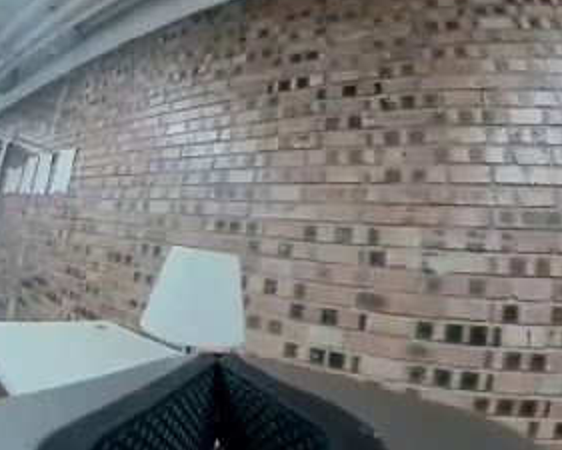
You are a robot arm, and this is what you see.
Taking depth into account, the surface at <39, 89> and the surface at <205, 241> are 2.46 m apart.
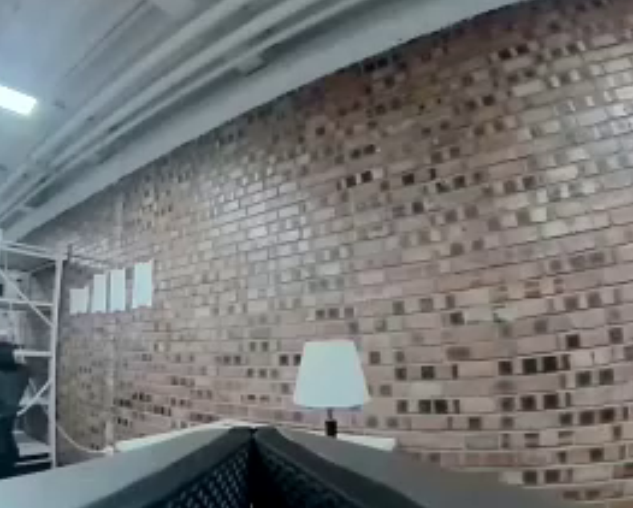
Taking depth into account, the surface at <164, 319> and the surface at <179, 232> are 0.52 m apart.
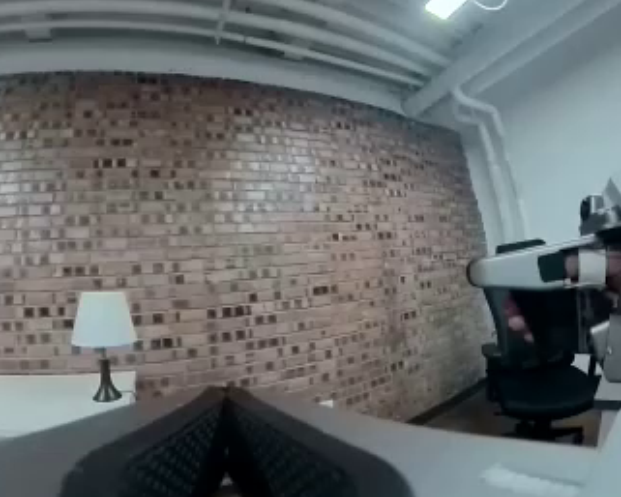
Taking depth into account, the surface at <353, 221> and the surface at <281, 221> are 0.51 m apart.
